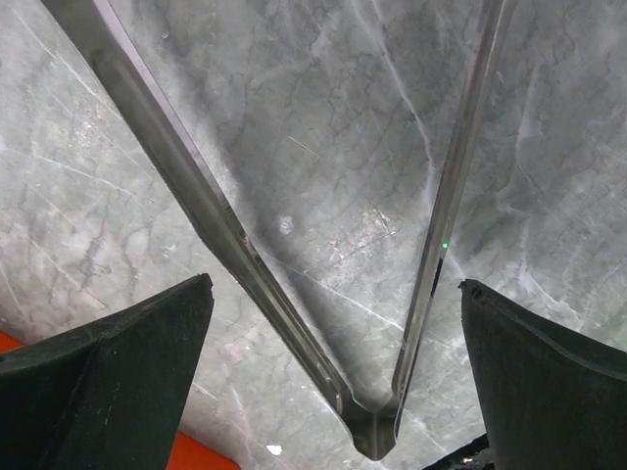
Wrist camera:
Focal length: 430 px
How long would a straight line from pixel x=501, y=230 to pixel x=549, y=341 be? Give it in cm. ~6.9 cm
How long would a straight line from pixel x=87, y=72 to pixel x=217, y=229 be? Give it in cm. ~6.4 cm
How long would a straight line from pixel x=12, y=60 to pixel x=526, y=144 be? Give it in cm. ~16.3 cm
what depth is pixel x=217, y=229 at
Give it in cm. ~16.0 cm
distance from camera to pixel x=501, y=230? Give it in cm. ~14.7 cm
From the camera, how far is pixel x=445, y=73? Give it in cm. ~12.2 cm
